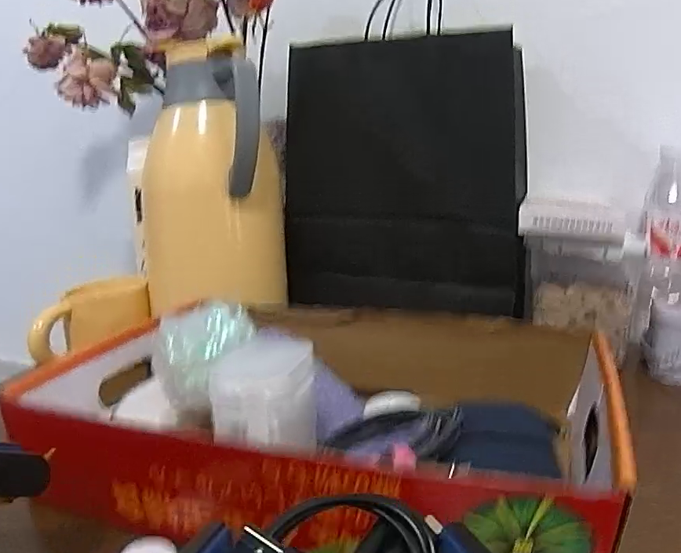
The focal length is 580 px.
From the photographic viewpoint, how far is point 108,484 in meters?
0.271

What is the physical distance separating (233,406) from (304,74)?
17.97 inches

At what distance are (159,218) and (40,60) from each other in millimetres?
364

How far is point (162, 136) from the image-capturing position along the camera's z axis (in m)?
0.537

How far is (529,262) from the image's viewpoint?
0.578m

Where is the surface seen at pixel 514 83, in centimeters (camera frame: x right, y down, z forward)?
(16.4, -19.1, 52.5)

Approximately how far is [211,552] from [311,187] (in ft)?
1.840

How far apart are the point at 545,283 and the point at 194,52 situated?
0.404 metres

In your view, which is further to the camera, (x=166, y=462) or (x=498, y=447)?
(x=498, y=447)

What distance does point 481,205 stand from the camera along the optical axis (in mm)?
565

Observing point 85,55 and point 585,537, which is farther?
point 85,55

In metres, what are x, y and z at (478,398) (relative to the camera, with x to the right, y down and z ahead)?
(0.106, 0.092, 0.432)

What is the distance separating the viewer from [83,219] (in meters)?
0.938

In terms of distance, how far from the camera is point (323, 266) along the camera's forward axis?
0.647 metres

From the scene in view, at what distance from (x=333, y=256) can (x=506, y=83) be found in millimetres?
262

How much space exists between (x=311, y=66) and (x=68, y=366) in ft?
1.396

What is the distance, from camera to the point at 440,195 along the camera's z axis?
22.98 inches

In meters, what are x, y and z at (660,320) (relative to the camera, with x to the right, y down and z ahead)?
(0.304, 0.029, 0.497)

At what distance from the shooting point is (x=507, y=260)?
1.842ft

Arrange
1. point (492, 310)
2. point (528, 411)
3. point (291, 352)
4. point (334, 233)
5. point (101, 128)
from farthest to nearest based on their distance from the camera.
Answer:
point (101, 128) → point (334, 233) → point (492, 310) → point (528, 411) → point (291, 352)

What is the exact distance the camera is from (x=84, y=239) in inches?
37.23

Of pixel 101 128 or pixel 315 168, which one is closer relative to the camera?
pixel 315 168

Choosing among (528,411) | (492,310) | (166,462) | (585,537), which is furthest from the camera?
(492,310)
